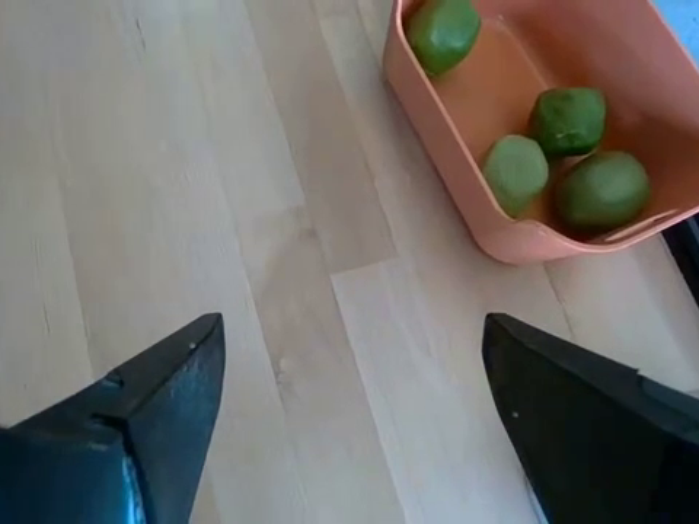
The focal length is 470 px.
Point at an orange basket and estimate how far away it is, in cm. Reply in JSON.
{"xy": [602, 44], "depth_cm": 30.3}
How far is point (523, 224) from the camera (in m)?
0.24
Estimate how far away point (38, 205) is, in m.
0.27
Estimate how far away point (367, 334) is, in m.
0.28
